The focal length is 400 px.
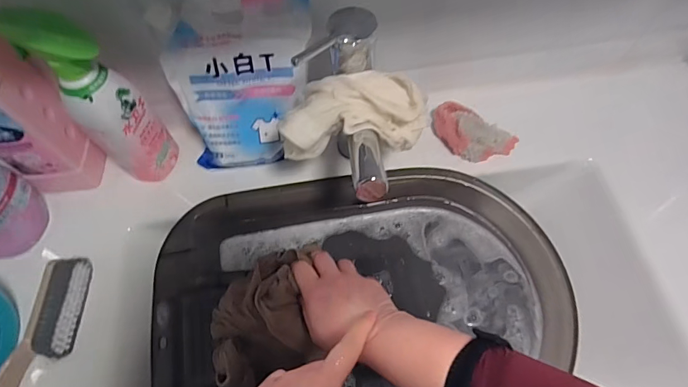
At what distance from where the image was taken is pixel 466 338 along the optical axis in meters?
0.311

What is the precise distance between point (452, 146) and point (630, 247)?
243 mm

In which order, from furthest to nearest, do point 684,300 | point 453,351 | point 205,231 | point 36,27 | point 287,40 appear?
point 684,300
point 205,231
point 287,40
point 36,27
point 453,351

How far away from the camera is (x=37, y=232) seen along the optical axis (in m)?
0.500

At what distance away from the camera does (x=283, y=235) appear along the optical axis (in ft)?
1.816

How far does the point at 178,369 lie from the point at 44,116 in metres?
0.317

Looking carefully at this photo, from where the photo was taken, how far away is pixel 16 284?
49.2cm

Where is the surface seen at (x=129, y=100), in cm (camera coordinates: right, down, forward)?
(-23.2, -10.1, 43.7)

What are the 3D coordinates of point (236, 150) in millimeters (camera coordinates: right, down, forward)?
(-133, -53, 498)

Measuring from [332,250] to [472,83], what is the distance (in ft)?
1.254

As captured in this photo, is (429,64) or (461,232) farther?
(429,64)

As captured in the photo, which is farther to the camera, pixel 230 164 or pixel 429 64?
pixel 429 64

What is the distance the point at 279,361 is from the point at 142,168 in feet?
0.951

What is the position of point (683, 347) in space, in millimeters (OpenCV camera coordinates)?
(364, 166, 434)

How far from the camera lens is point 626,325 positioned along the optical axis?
487 millimetres

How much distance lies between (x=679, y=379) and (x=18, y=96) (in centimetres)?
75.9

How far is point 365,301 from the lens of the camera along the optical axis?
368 mm

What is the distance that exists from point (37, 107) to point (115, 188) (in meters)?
0.143

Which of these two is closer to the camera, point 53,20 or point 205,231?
point 53,20

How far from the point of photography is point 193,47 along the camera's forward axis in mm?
427

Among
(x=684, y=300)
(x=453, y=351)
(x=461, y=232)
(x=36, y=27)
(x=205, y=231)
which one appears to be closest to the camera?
(x=453, y=351)

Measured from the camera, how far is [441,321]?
49.7cm

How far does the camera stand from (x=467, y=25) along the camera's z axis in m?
0.644
